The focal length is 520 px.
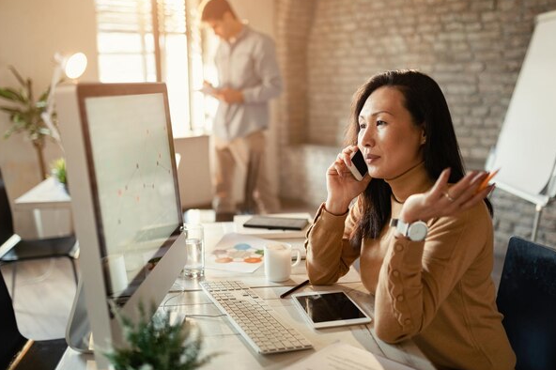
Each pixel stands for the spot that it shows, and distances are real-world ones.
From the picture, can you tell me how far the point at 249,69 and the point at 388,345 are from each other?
342 centimetres

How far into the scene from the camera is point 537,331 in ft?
4.48

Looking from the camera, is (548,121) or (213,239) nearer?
(213,239)

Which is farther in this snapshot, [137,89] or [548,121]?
[548,121]

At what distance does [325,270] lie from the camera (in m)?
1.45

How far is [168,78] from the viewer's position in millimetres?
5234

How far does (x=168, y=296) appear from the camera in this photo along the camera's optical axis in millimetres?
1392

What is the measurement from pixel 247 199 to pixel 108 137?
2.80m

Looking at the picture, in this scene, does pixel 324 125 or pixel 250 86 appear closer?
pixel 250 86

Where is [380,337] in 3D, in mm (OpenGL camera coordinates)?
(223, -331, -1122)

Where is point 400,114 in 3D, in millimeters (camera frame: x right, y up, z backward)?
(303, 176, -1277)

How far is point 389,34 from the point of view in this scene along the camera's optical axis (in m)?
4.90

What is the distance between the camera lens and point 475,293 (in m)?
1.22

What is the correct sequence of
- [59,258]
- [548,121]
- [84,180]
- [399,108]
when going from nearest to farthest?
[84,180] < [399,108] < [548,121] < [59,258]

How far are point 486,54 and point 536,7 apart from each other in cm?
50

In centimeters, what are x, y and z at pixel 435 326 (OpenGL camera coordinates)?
(37, -33, -122)

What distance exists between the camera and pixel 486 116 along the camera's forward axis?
4175 millimetres

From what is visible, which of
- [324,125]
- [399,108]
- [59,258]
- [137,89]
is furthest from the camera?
[324,125]

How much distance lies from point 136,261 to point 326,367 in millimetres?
420

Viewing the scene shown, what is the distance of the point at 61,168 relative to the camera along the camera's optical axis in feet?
9.26

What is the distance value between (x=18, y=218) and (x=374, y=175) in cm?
378

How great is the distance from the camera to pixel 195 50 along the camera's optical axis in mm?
5339

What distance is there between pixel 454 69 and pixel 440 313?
11.7ft
